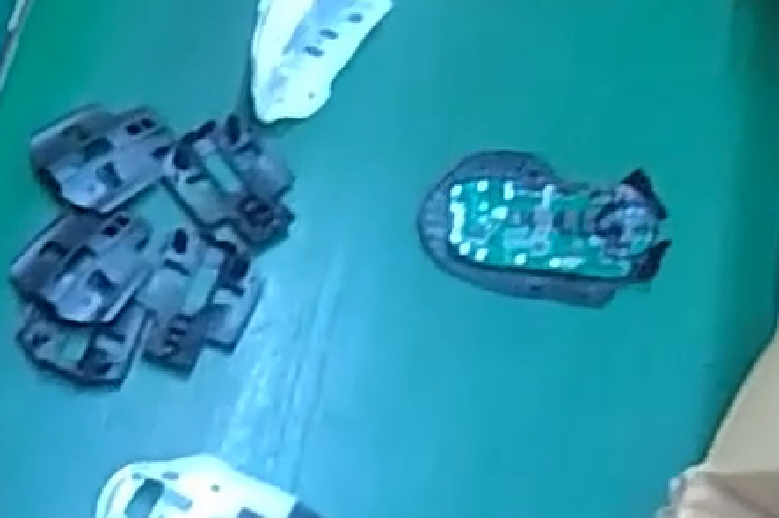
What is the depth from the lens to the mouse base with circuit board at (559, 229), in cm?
60.5
